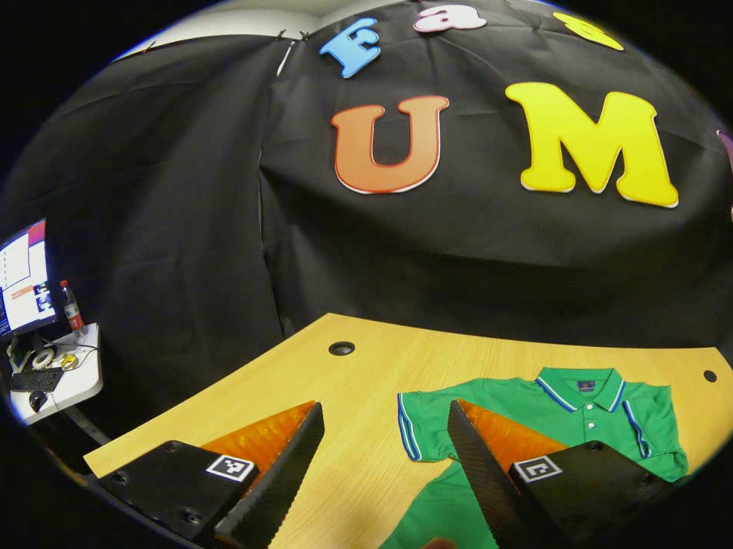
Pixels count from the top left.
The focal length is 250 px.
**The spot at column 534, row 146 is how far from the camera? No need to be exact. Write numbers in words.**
Thirty-one centimetres.

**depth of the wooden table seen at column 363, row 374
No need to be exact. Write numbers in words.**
Thirty-eight centimetres.

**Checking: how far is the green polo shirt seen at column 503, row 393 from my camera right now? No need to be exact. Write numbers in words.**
Twenty-seven centimetres.

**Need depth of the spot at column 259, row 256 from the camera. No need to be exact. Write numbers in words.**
Seventy-six centimetres.

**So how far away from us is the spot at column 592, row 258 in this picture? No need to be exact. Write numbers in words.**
Thirty-one centimetres.

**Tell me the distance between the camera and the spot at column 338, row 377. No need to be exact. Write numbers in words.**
Thirty-eight centimetres.

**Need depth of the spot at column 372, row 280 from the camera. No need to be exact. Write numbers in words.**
Fifty-nine centimetres.

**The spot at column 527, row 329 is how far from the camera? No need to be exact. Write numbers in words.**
Forty-two centimetres.

